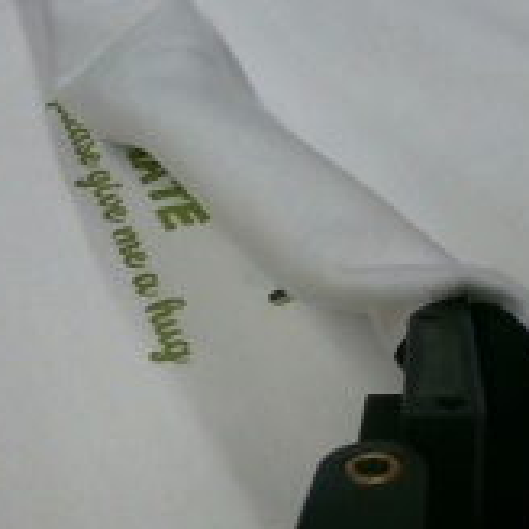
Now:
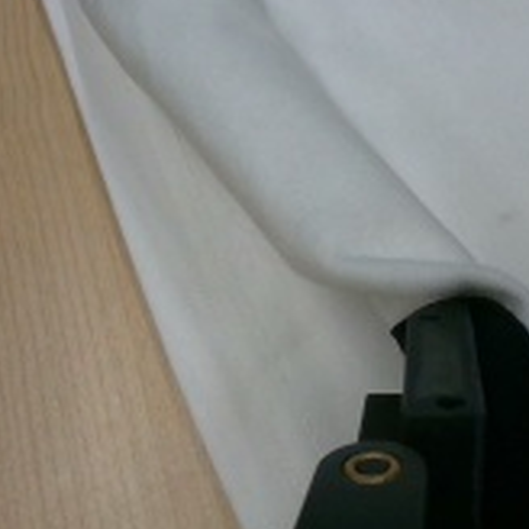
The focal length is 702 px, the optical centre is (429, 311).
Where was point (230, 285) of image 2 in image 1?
out of view
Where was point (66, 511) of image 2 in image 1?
out of view
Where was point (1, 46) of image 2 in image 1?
out of view
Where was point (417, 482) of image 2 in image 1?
on the gripper
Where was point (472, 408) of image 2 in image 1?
on the gripper
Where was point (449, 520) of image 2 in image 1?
on the gripper
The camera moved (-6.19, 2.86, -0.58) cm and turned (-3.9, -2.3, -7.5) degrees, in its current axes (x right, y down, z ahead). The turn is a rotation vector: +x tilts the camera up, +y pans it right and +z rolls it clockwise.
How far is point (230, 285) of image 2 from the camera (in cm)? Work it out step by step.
Match in image 1: out of view, so can't triangulate
Estimated depth ~ 14.3 cm
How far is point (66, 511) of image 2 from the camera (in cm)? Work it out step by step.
Match in image 1: out of view, so can't triangulate
Estimated depth ~ 12.8 cm
